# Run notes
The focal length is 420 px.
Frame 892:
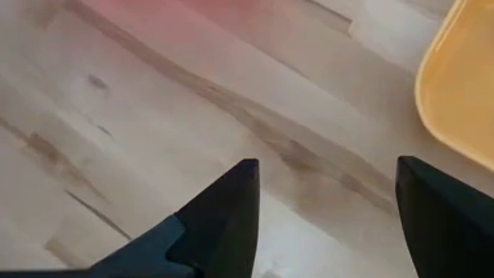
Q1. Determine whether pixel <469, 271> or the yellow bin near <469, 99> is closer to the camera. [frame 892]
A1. Pixel <469, 271>.

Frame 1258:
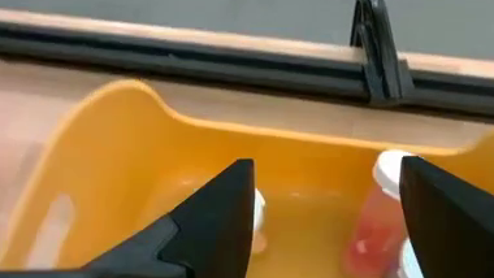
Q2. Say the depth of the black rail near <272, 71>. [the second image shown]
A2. 25.1 cm.

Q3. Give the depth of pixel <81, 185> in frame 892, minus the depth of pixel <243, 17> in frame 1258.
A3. -96.8 cm.

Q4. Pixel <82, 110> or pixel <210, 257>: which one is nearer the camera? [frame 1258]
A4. Pixel <210, 257>.

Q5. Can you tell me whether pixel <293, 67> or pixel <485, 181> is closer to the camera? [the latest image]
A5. Pixel <485, 181>.

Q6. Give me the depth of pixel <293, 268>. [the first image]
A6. 30.7 cm.

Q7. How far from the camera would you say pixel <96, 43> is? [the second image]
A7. 28.0 cm.

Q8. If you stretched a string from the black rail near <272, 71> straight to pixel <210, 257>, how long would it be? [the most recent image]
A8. 19.2 cm.

